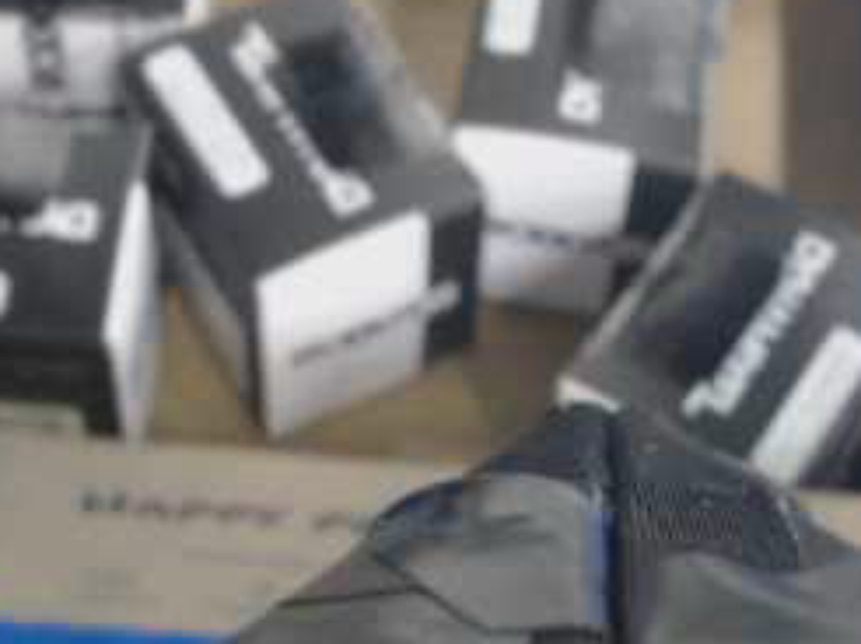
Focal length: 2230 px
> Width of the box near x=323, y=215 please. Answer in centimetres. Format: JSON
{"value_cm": 5.7}
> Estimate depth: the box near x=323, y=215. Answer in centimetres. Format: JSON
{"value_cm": 40.3}
